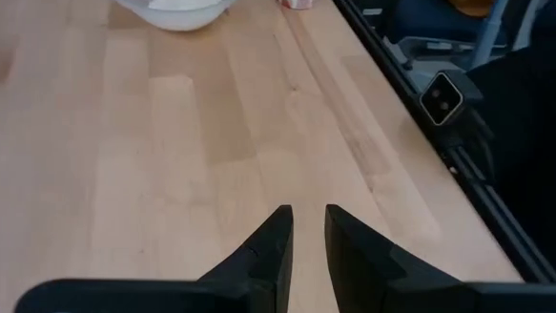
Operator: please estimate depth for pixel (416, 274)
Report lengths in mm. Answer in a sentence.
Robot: Pixel (416, 274) sits 60 mm from the camera.
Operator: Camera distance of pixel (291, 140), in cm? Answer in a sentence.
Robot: Pixel (291, 140) appears at a camera distance of 31.1 cm.
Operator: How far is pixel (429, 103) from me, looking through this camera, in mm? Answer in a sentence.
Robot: The camera sees pixel (429, 103) at a depth of 331 mm.
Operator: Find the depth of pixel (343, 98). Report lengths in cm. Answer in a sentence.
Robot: The camera sees pixel (343, 98) at a depth of 35.8 cm.
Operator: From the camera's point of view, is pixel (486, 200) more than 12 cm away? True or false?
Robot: True
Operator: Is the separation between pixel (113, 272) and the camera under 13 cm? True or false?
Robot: False
